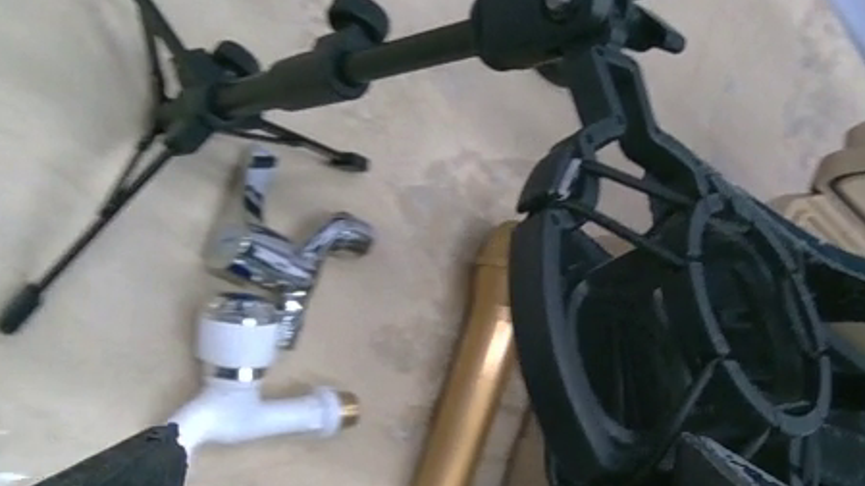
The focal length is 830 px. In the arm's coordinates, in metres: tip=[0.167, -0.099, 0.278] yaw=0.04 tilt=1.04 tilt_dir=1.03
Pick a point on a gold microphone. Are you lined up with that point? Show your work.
Gold microphone: pixel (469, 400)
Spot straight below the gripper: (8, 352)
Error right in the picture ≈ 0.240 m
Error up in the picture ≈ -0.039 m
Picture right, in the arm's axes = (cos(yaw), sin(yaw)) = (cos(0.04), sin(0.04)) = (0.999, 0.040)
Picture up, in the arm's axes = (-sin(yaw), cos(yaw)) = (-0.040, 0.999)
Move = error right × picture right + error up × picture up = 0.240 × (0.999, 0.040) + (-0.039) × (-0.040, 0.999) = (0.241, -0.029) m
Target = tip + move = (0.167, -0.099) + (0.241, -0.029) = (0.408, -0.128) m
Length of the move = √(0.241² + (-0.029)²) = 0.243 m
Lined up (within 0.02 m)? 0.243 ≥ 0.02, so no
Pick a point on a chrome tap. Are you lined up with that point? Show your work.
Chrome tap: pixel (253, 255)
Spot straight below the gripper: (8, 352)
Error right in the picture ≈ 0.099 m
Error up in the picture ≈ 0.043 m
Picture right, in the arm's axes = (cos(yaw), sin(yaw)) = (cos(0.04), sin(0.04)) = (0.999, 0.040)
Picture up, in the arm's axes = (-sin(yaw), cos(yaw)) = (-0.040, 0.999)
Move = error right × picture right + error up × picture up = 0.099 × (0.999, 0.040) + 0.043 × (-0.040, 0.999) = (0.097, 0.047) m
Target = tip + move = (0.167, -0.099) + (0.097, 0.047) = (0.264, -0.052) m
Length of the move = √(0.097² + 0.047²) = 0.108 m
Lined up (within 0.02 m)? 0.108 ≥ 0.02, so no
